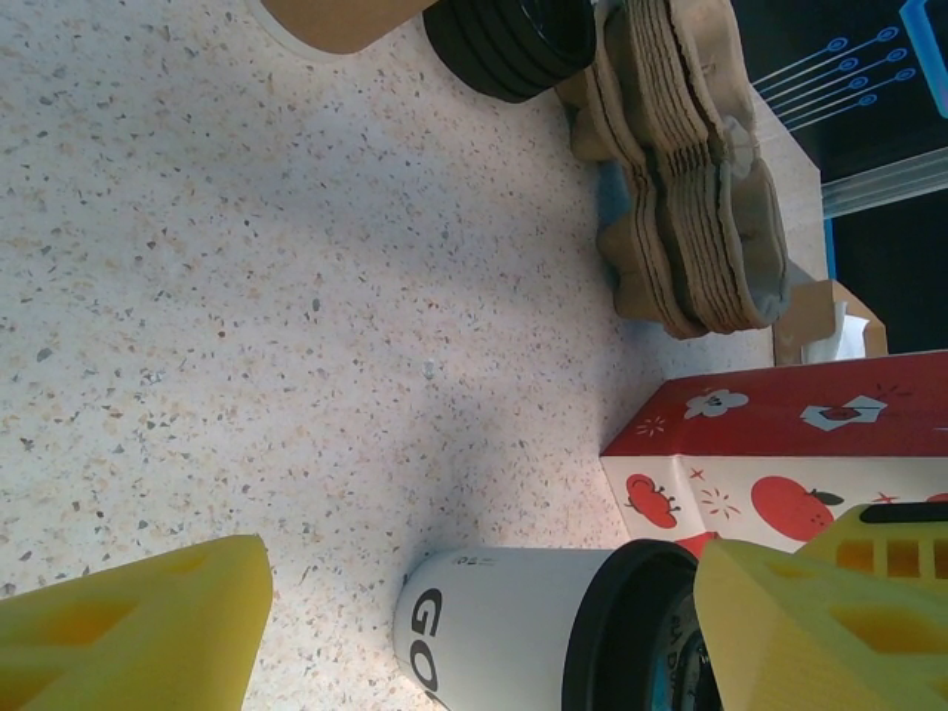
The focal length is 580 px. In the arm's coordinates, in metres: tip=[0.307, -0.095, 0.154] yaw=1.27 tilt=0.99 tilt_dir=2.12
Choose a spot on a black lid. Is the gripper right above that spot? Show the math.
Black lid: at (637, 655)
Spot straight below the gripper: (185, 518)
Gap right in the picture ≈ 0.086 m
Gap up in the picture ≈ -0.035 m
Picture right, in the arm's axes = (cos(yaw), sin(yaw)) = (cos(1.27), sin(1.27)) = (0.296, 0.955)
Picture up, in the arm's axes = (-sin(yaw), cos(yaw)) = (-0.955, 0.296)
Move = gap right × picture right + gap up × picture up = 0.086 × (0.296, 0.955) + (-0.035) × (-0.955, 0.296) = (0.059, 0.072) m
Target = tip + move = (0.307, -0.095) + (0.059, 0.072) = (0.366, -0.023) m
Length of the move = √(0.059² + 0.072²) = 0.093 m
Lined up (within 0.02 m)? 0.093 ≥ 0.02, so no
